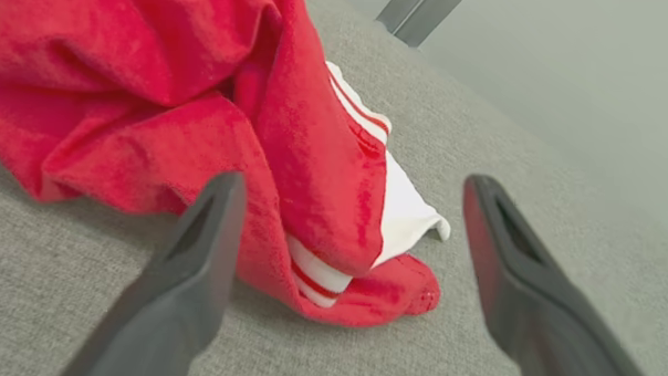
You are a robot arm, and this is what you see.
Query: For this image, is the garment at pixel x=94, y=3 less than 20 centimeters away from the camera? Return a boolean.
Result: True
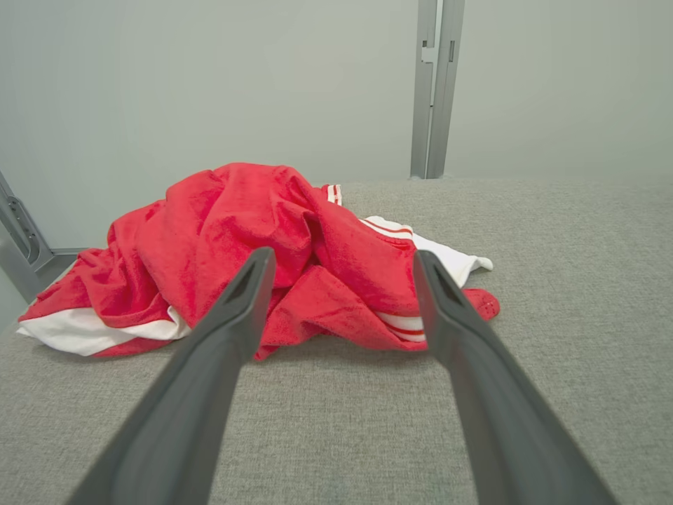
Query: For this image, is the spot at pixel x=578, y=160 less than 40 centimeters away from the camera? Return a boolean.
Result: False
